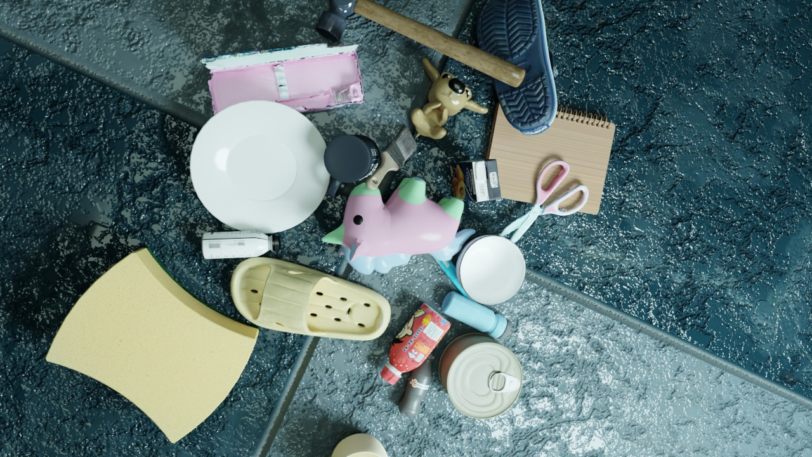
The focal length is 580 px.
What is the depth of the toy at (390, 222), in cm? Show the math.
Edge pixels: (324, 236), (461, 217)
Actual size across the view ≈ 21.8 cm
Size in pixels = √((461 − 324)² + (236 − 217)²) = 138 px
Depth = focal length × actual size / size in pixels = 580 × 21.8 / 138 = 91.6 cm
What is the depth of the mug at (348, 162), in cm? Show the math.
Edge pixels: (334, 137), (334, 196)
Actual size across the view ≈ 9.1 cm
Size in pixels = 196 − 137 = 59 px
Depth = focal length × actual size / size in pixels = 580 × 9.1 / 59 = 89.5 cm
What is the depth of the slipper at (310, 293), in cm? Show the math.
Edge pixels: (231, 285), (390, 316)
Actual size across the view ≈ 25.6 cm
Size in pixels = √((390 − 231)² + (316 − 285)²) = 162 px
Depth = focal length × actual size / size in pixels = 580 × 25.6 / 162 = 91.7 cm
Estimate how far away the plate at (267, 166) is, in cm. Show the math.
Edge pixels: (190, 175), (329, 175)
Actual size across the view ≈ 21.4 cm
Size in pixels = 329 − 190 = 139 px
Depth = focal length × actual size / size in pixels = 580 × 21.4 / 139 = 89.3 cm
